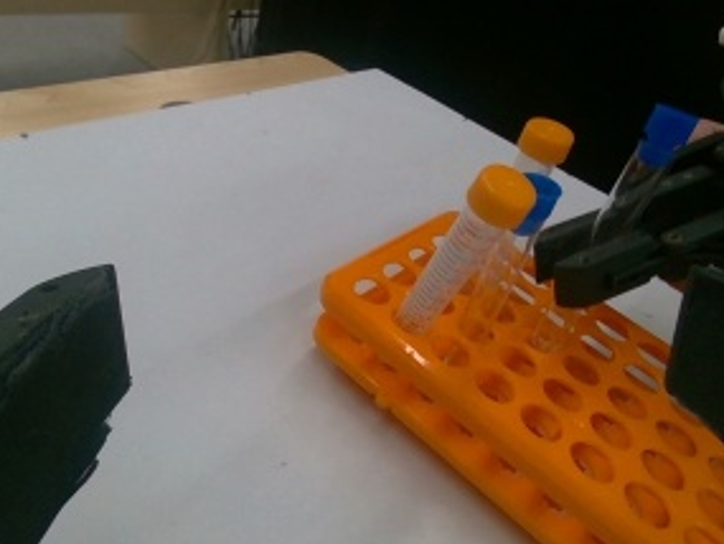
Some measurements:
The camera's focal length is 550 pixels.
Using only one horizontal arrow key, which one, left or right, walks a crosshair from the blue cap located at (x=669, y=128) onto the orange cap located at (x=501, y=197)? Left
If a laser pointer's dot moved from the blue cap located at (x=669, y=128) to the orange cap located at (x=501, y=197) on a screen displaying this picture, would it travel right or left? Left
